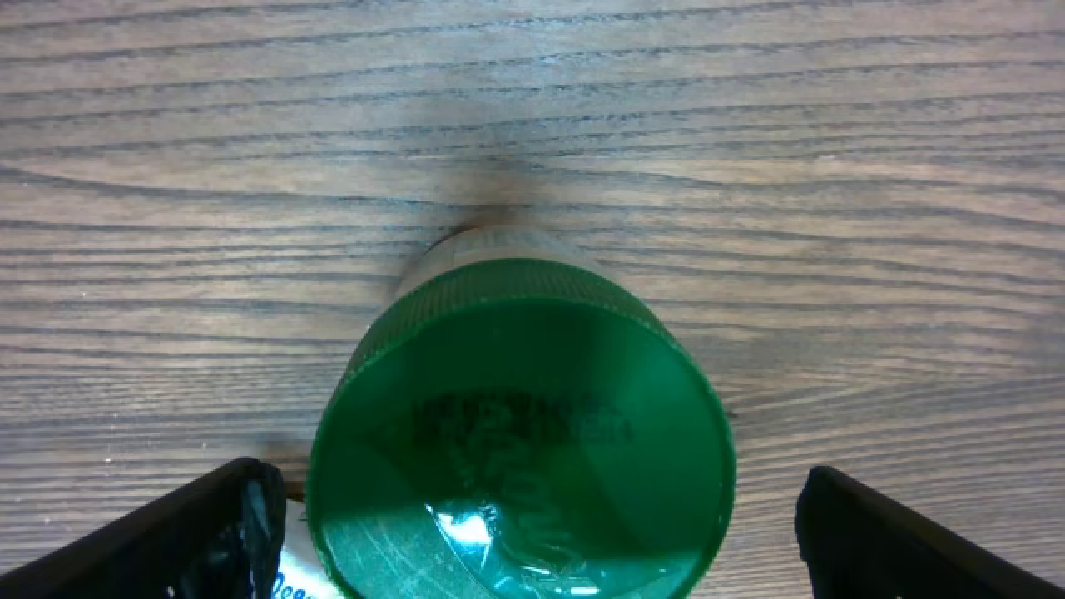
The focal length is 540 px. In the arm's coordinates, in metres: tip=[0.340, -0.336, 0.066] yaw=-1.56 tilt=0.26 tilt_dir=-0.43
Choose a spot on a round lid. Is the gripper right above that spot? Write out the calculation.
Round lid: pixel (523, 476)
Going straight down, the gripper lands at: (528, 491)
Gap right in the picture ≈ -0.002 m
Gap up in the picture ≈ 0.012 m
Picture right, in the arm's axes = (cos(yaw), sin(yaw)) = (cos(-1.56), sin(-1.56)) = (0.011, -1.000)
Picture up, in the arm's axes = (-sin(yaw), cos(yaw)) = (1.000, 0.011)
Move = gap right × picture right + gap up × picture up = -0.002 × (0.011, -1.000) + 0.012 × (1.000, 0.011) = (0.012, 0.002) m
Goal = tip + move = (0.340, -0.336) + (0.012, 0.002) = (0.352, -0.334) m
Length of the move = √(0.012² + 0.002²) = 0.012 m
Lined up (within 0.02 m)? 0.012 < 0.02, so yes
